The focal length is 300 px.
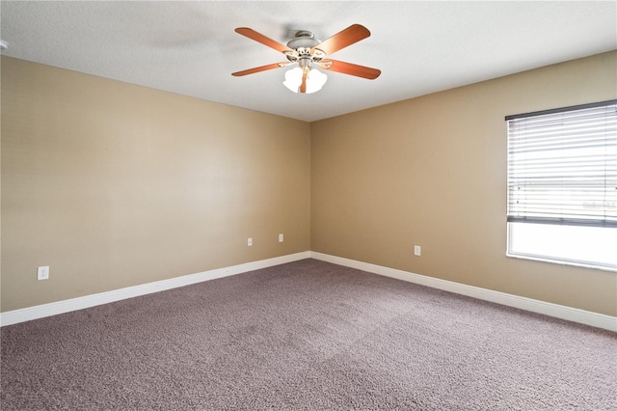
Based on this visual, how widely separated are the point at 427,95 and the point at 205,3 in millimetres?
2782

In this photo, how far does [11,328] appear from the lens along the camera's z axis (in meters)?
2.61

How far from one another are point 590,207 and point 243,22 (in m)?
3.27

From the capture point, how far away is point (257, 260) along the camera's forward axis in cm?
458

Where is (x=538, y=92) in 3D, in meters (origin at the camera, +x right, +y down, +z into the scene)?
(2.21, -1.09, 2.91)

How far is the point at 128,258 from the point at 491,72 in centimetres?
428

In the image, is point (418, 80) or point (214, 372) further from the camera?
point (418, 80)

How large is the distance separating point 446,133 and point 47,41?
12.7 feet

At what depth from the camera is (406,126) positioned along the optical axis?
3.94 meters

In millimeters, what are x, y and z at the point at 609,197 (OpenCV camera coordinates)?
(2582, -70, 2600)

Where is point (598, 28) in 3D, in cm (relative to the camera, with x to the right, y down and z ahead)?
(208, -127, 218)

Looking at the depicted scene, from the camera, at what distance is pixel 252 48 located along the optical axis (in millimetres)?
2514

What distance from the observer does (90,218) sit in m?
3.12

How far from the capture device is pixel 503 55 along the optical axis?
2.62 m

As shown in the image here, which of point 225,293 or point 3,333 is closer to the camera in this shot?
point 3,333

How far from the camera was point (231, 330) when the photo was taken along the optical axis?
2.60 m

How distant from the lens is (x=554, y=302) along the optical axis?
113 inches

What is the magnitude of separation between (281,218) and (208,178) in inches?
54.1

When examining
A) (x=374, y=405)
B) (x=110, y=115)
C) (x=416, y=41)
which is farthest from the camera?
(x=110, y=115)

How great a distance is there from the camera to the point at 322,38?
2330mm

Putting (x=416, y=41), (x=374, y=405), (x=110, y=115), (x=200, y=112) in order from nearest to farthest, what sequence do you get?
(x=374, y=405) < (x=416, y=41) < (x=110, y=115) < (x=200, y=112)

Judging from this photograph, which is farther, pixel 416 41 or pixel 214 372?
pixel 416 41

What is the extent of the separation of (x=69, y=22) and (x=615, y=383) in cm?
430
